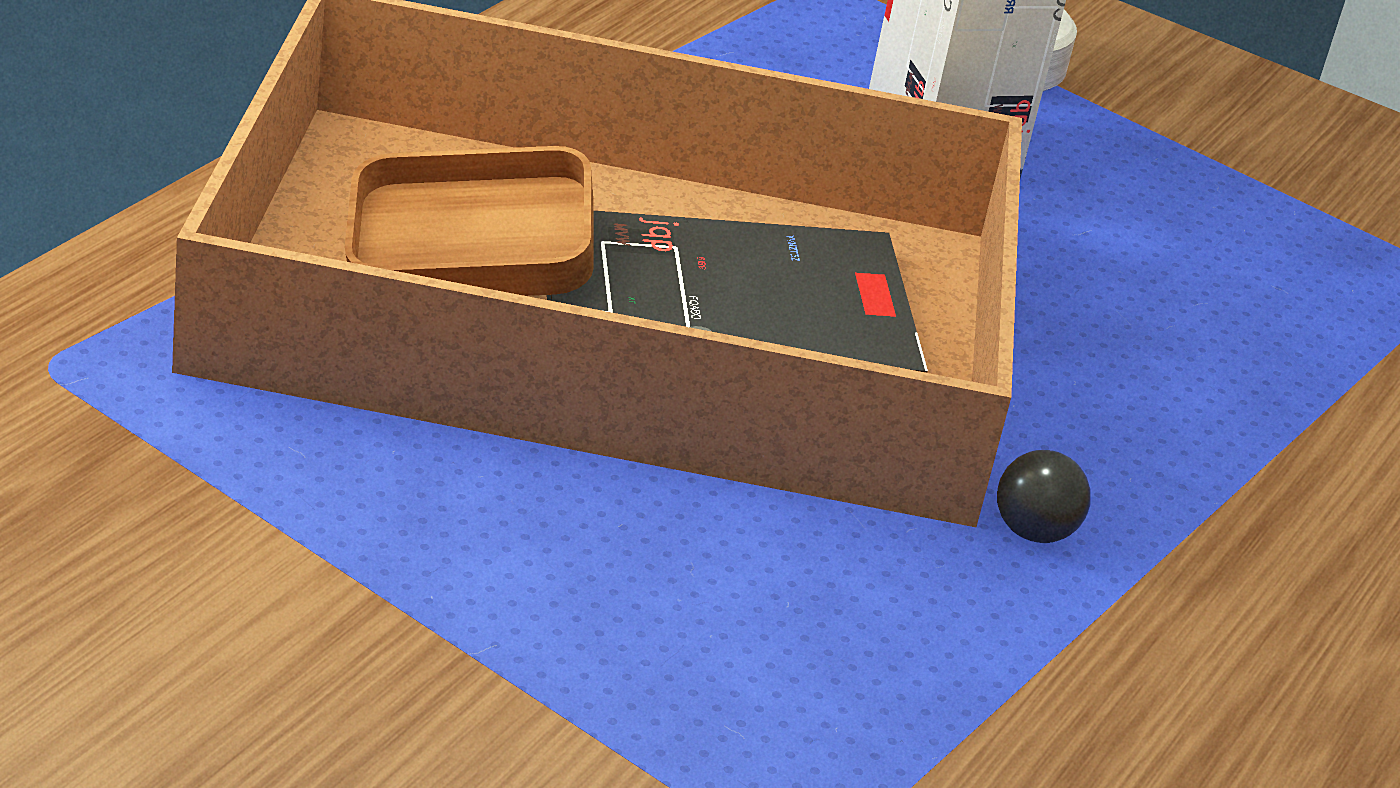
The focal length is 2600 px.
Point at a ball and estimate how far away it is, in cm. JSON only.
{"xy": [1043, 496], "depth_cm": 117.3}
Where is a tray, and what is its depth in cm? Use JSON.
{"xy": [477, 217], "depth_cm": 131.2}
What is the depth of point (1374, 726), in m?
1.131
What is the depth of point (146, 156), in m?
2.613
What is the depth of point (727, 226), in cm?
135.2
